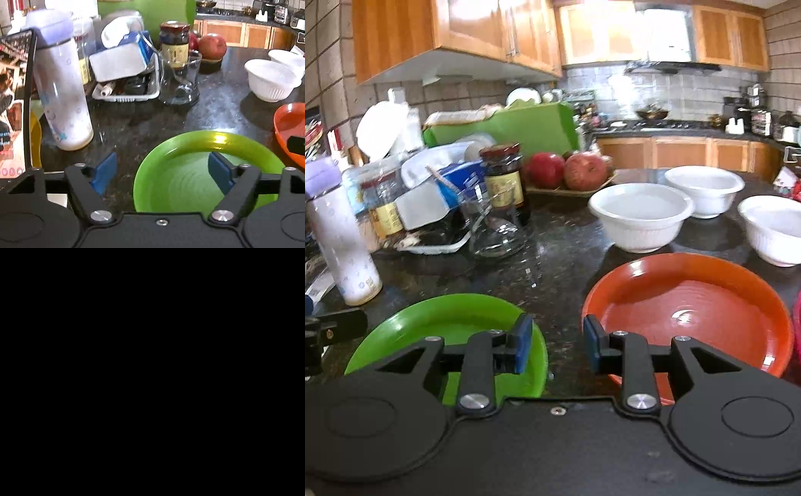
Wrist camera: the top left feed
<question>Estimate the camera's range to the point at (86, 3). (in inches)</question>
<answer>14.4 in.</answer>
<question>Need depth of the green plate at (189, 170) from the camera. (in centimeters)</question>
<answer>I'd estimate 25.3 cm.</answer>
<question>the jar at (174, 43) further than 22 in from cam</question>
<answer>No.</answer>
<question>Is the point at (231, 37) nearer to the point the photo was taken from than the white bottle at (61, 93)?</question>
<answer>No.</answer>
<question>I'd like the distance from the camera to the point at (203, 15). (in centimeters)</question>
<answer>Around 228.8 cm.</answer>
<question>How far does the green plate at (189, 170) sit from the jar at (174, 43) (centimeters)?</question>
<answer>My estimate is 26.7 cm.</answer>
